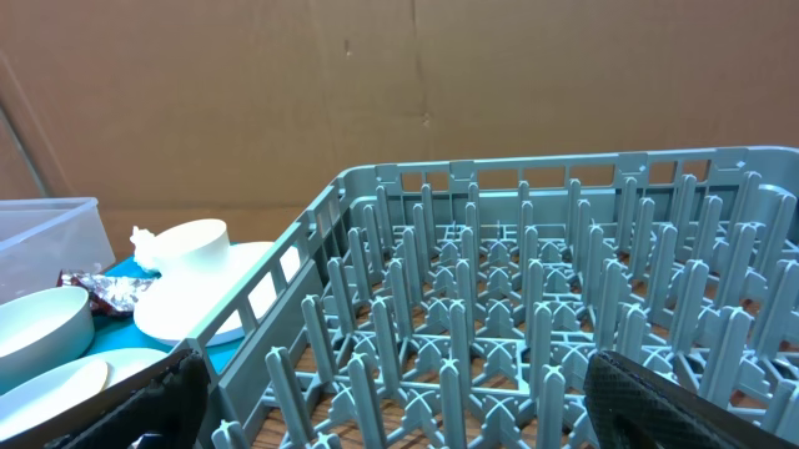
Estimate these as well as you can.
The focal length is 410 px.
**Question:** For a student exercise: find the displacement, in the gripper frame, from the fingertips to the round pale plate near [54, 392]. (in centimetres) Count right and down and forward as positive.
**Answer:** (-29.5, 20.5, 17.9)

